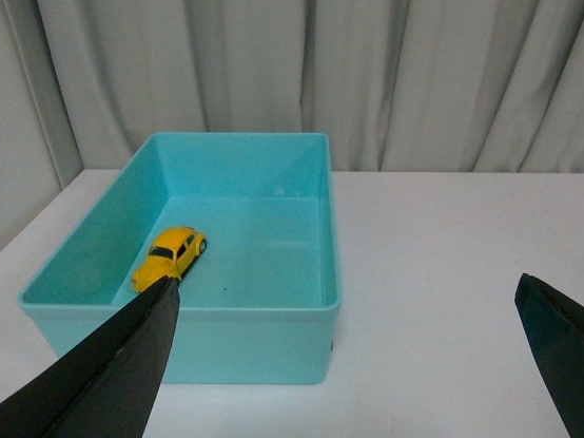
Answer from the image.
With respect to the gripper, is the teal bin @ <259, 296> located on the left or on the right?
left
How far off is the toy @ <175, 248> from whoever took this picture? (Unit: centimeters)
43.9 cm
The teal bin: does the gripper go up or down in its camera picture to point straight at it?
down
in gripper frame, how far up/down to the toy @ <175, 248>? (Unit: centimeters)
down by 20.2 cm
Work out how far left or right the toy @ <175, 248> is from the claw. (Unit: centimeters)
left by 14.2 cm
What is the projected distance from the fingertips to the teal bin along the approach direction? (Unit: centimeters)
25.1 cm
